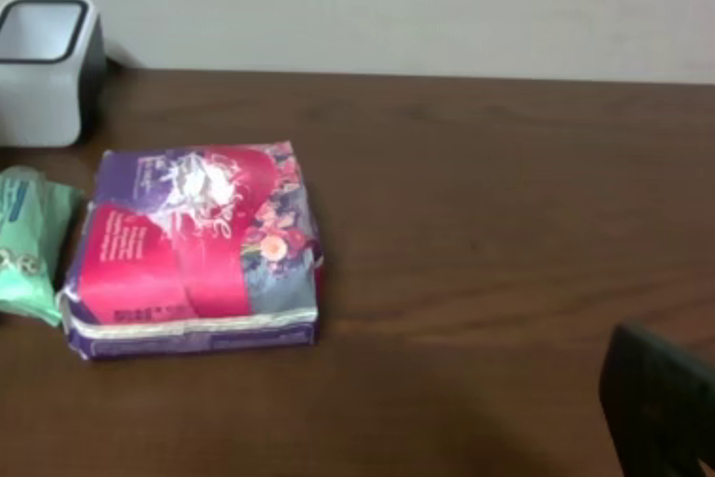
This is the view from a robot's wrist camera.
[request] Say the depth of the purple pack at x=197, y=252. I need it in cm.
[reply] Around 29.2 centimeters.
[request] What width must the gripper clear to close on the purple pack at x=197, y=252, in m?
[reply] Around 0.118 meters.
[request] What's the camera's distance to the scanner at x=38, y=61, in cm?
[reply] Around 46.4 centimeters.
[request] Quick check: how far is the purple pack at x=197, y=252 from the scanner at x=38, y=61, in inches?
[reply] Around 10.0 inches.
